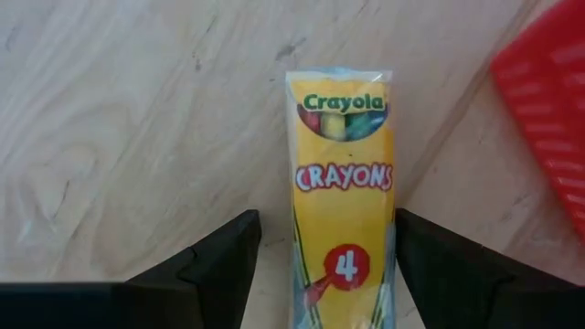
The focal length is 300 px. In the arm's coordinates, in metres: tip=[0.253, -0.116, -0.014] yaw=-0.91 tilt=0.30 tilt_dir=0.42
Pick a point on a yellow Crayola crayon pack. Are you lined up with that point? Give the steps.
Yellow Crayola crayon pack: pixel (343, 197)
Where the gripper would land: (322, 219)
Error right in the picture ~ 0.002 m
Error up in the picture ~ 0.012 m
Picture right, in the arm's axes = (cos(yaw), sin(yaw)) = (cos(-0.91), sin(-0.91)) = (0.614, -0.790)
Picture up, in the arm's axes = (-sin(yaw), cos(yaw)) = (0.790, 0.614)
Move = error right * picture right + error up * picture up = 0.002 * (0.614, -0.790) + 0.012 * (0.790, 0.614) = (0.011, 0.006) m
Goal = tip + move = (0.253, -0.116) + (0.011, 0.006) = (0.264, -0.110) m
Length of the move = sqrt(0.011**2 + 0.006**2) = 0.013 m
Lined up (within 0.02 m)? 0.013 < 0.02, so yes
